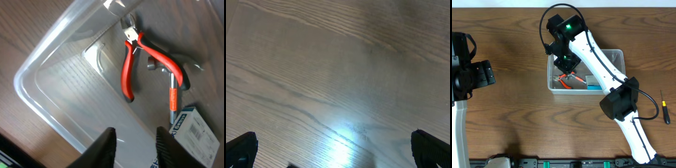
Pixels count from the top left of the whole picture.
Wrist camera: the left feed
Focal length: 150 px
| L/R of the box located at (193, 135) w.r.t. gripper | Right. |
| jaw tips to the box located at (193, 135) forward along the tool axis | 0.076 meters. |
